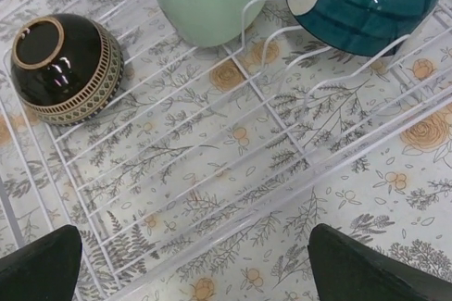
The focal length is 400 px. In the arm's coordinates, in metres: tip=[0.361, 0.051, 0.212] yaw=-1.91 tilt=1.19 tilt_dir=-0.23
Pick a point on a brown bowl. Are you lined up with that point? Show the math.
Brown bowl: at (66, 68)
Going straight down, the gripper lands at: (260, 276)
Error right in the picture ≈ -0.152 m
Error up in the picture ≈ 0.175 m
Picture right, in the arm's axes = (cos(yaw), sin(yaw)) = (cos(-1.91), sin(-1.91)) = (-0.333, -0.943)
Picture up, in the arm's axes = (-sin(yaw), cos(yaw)) = (0.943, -0.333)
Move = error right × picture right + error up × picture up = -0.152 × (-0.333, -0.943) + 0.175 × (0.943, -0.333) = (0.216, 0.085) m
Goal = tip + move = (0.361, 0.051) + (0.216, 0.085) = (0.577, 0.136) m
Distance to move = √(0.216² + 0.085²) = 0.232 m
Lined up (within 0.02 m)? 0.232 ≥ 0.02, so no
